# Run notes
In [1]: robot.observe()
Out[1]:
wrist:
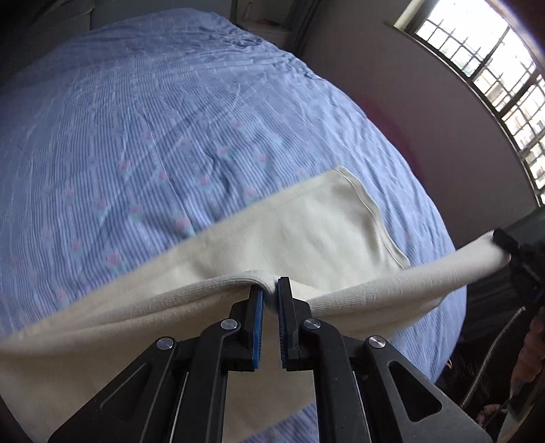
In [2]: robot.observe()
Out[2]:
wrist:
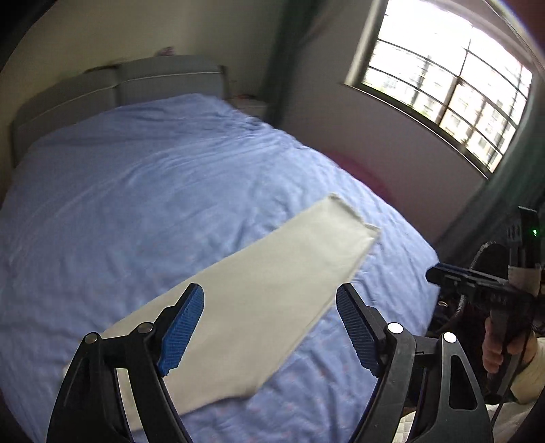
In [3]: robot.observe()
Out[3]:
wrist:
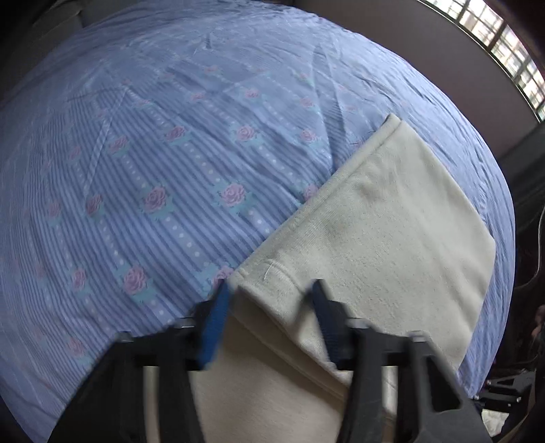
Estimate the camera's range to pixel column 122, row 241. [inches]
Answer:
The camera is 5.1 in from pixel column 122, row 241.
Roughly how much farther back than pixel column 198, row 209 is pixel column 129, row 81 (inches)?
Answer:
That's about 1.7 in.
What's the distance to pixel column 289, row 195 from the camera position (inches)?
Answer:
Roughly 6.4 in.
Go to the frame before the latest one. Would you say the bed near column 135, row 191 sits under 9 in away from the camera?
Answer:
Nope
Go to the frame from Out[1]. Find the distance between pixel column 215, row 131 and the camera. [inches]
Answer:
Its depth is about 12.7 in.
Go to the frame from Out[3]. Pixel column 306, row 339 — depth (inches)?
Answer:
Maybe 4.5 in.
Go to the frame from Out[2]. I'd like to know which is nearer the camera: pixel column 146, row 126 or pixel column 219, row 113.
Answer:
Going with pixel column 146, row 126.
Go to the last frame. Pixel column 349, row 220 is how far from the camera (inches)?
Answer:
It's about 6.0 in away.
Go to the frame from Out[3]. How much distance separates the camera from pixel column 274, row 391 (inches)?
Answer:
The camera is 4.4 in from pixel column 274, row 391.
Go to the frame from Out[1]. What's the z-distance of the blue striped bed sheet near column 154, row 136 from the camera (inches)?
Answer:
It's 11.1 in away.
